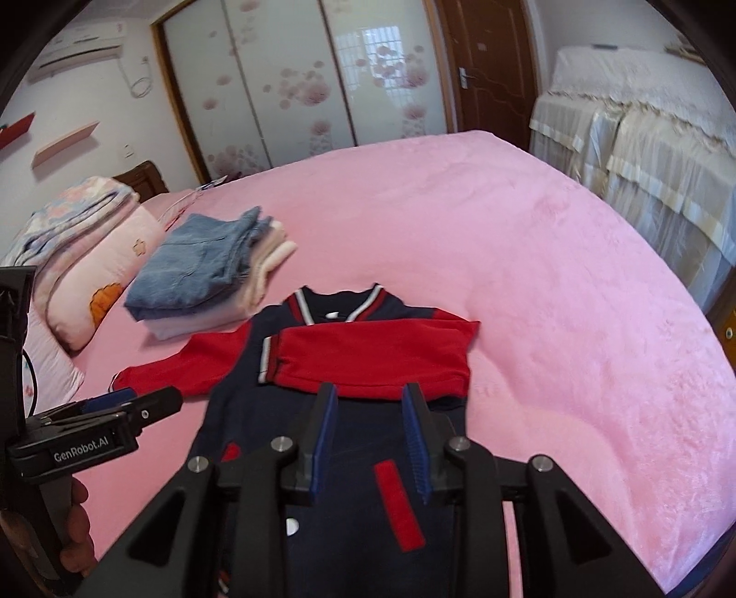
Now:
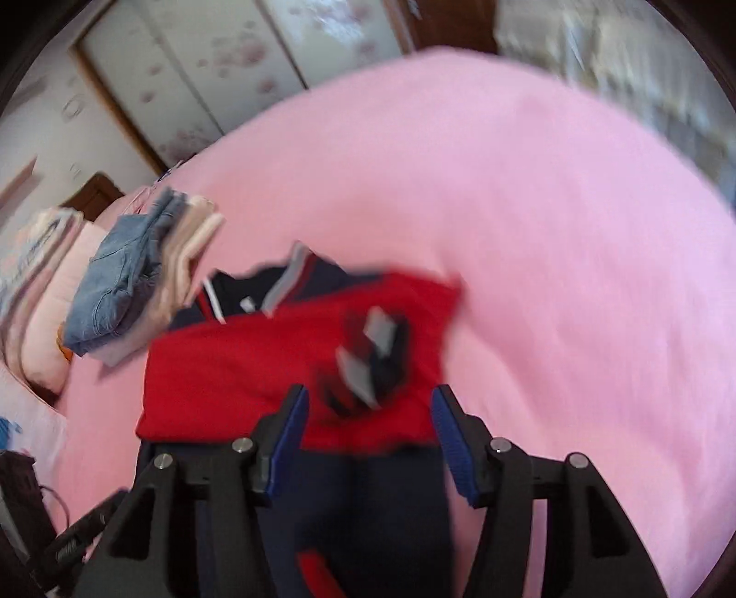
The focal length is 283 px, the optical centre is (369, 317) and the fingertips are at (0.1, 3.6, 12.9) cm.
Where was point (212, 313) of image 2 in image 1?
[301, 315]
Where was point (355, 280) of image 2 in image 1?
[412, 313]
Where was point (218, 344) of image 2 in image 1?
[310, 339]
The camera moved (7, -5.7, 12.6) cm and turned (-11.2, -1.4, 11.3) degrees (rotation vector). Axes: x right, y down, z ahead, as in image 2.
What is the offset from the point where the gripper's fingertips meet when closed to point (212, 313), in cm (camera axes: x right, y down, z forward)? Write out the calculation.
Match in image 1: (301, 315)
Lens distortion: too large to triangulate
Estimated depth ~ 26.5 cm
Right of the camera ~ -16.6 cm
Down from the camera ~ -0.5 cm
From the fingertips = (right, down, depth) - fingertips = (-16.6, -0.5, 26.5) - (0.1, 3.6, 12.9) = (-16.7, -4.1, 13.6) cm
Between the fingers? no
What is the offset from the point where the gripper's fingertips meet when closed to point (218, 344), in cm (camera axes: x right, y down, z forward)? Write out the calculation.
Match in image 1: (310, 339)
Lens distortion: too large to triangulate
Estimated depth ~ 22.9 cm
Right of the camera ~ -13.7 cm
Down from the camera ~ 2.5 cm
From the fingertips = (right, down, depth) - fingertips = (-13.7, 2.5, 22.9) - (0.1, 3.6, 12.9) = (-13.8, -1.1, 10.0) cm
Between the fingers? no
